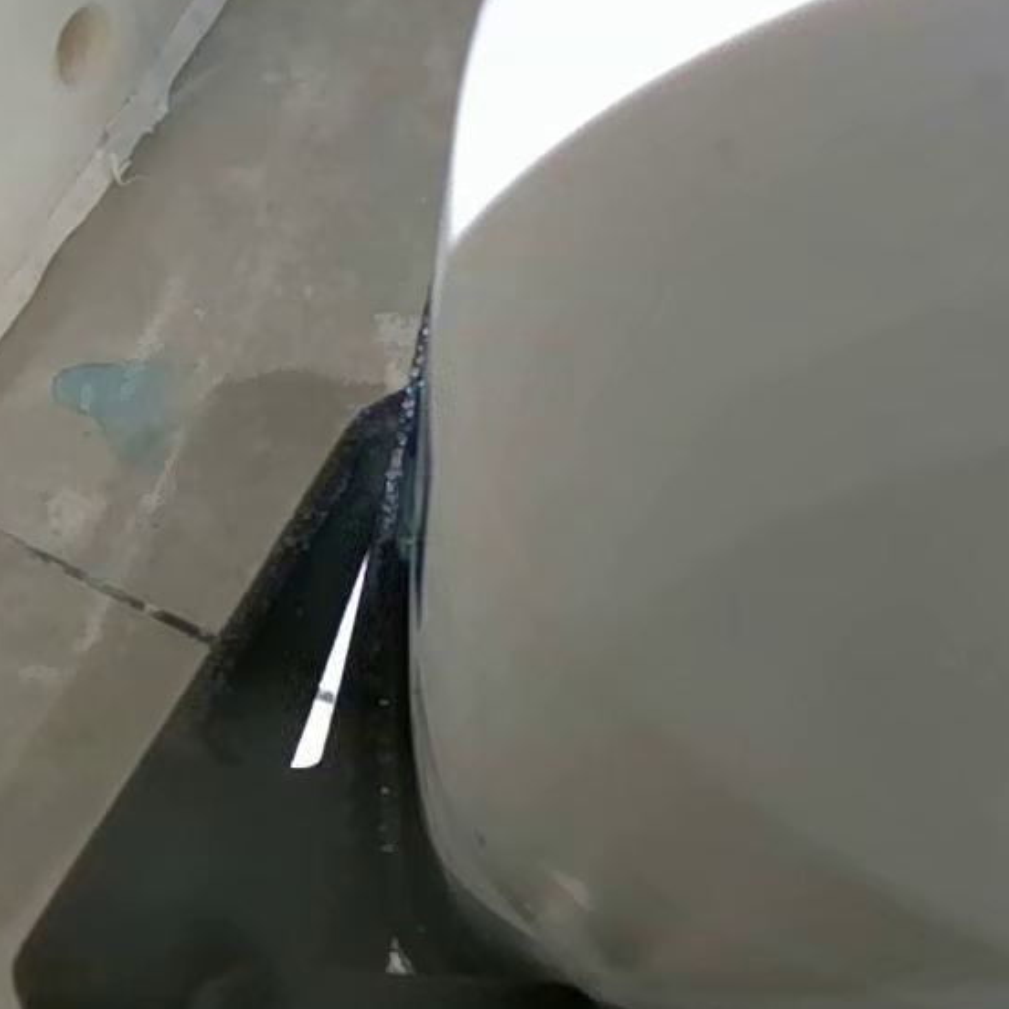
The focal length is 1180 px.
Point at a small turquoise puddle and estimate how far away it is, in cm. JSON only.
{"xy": [114, 392], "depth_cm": 26.2}
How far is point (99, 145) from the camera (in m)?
0.269
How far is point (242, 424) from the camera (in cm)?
26.6
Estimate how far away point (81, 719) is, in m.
0.239
